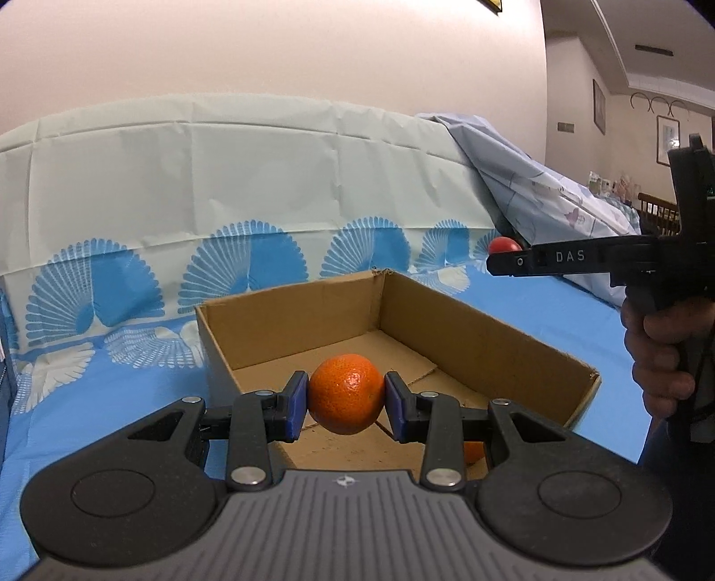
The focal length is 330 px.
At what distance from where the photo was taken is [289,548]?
1.63 inches

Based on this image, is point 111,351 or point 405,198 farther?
point 405,198

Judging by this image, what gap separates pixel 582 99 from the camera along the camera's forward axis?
81.81 inches

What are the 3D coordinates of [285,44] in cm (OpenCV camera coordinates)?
(-16.0, -65.4, 65.9)

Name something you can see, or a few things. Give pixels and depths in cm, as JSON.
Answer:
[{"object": "dimpled orange", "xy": [346, 393], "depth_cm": 13.3}]

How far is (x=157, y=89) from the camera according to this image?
1.739 feet

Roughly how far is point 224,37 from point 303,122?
1.062 ft

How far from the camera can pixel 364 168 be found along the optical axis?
28.94 inches

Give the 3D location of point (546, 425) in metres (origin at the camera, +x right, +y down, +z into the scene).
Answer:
(0.054, 0.034, 0.074)

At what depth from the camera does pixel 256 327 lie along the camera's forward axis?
406 mm

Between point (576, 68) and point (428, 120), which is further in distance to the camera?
point (576, 68)

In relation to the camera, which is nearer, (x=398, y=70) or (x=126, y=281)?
(x=126, y=281)

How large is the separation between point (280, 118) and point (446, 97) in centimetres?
76.7

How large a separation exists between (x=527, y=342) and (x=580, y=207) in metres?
0.79

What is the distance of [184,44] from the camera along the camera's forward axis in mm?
521

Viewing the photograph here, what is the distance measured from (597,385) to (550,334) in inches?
15.06

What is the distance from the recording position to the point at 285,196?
632mm

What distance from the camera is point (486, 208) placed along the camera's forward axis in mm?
1029
